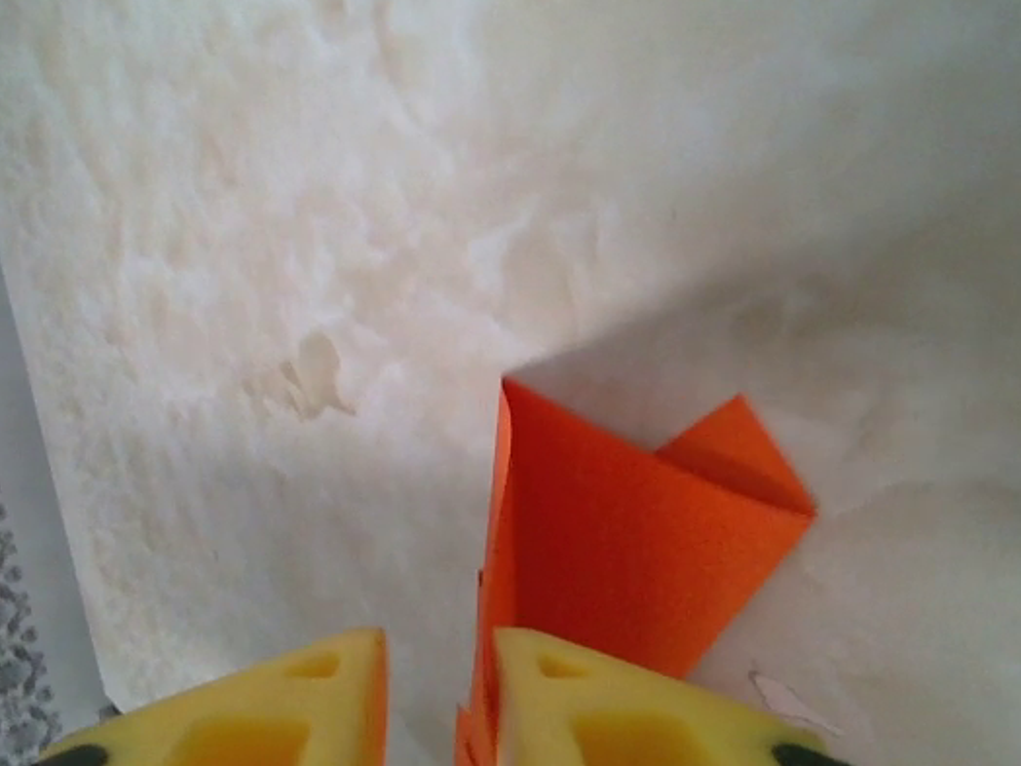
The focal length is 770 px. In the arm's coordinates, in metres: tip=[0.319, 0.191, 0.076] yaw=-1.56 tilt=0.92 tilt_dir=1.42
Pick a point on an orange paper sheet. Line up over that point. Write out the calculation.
Orange paper sheet: at (624, 552)
Where the gripper would land: (741, 508)
Offset right in the image ≈ -0.021 m
Offset up in the image ≈ -0.018 m
Image right, in the arm's axes = (cos(yaw), sin(yaw)) = (cos(-1.56), sin(-1.56)) = (0.011, -1.000)
Image up, in the arm's axes = (-sin(yaw), cos(yaw)) = (1.000, 0.011)
Move = offset right · image right + offset up · image up = -0.021 · (0.011, -1.000) + (-0.018) · (1.000, 0.011) = (-0.018, 0.021) m
Target = tip + move = (0.319, 0.191) + (-0.018, 0.021) = (0.301, 0.212) m
Distance to move = √((-0.018)² + 0.021²) = 0.028 m
Lined up already (within 0.02 m)? 0.028 ≥ 0.02, so no
